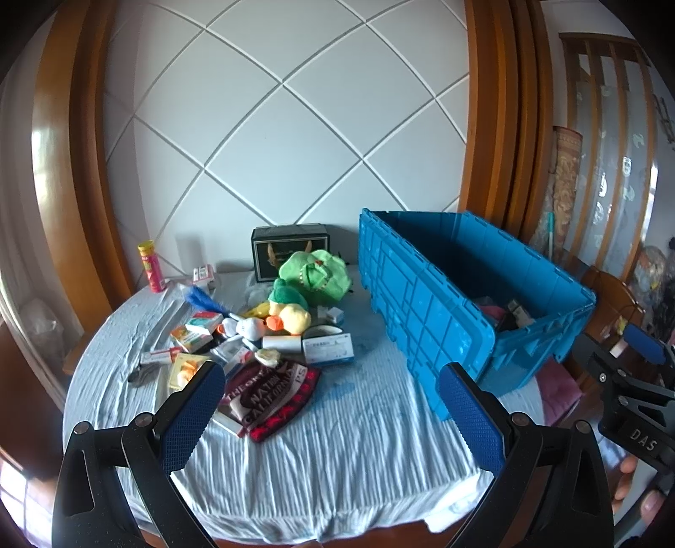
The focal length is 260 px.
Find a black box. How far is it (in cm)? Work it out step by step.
Location: (273, 244)
Opposite edges: (253, 255), (329, 248)
Size in pixels = sqrt((329 - 253)**2 + (255 - 248)**2) = 76 px
Real size ~ 27.1 cm
Distance from the camera = focal length * real size / size in pixels = 260 * 27.1 / 76 = 92.7 cm
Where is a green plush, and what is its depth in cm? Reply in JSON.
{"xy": [284, 294], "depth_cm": 70.4}
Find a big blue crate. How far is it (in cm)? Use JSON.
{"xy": [425, 267], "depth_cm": 44.2}
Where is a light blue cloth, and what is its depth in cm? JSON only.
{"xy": [366, 457], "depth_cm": 42.0}
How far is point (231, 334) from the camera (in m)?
0.629
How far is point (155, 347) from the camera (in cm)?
62.7
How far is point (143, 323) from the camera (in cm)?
71.1
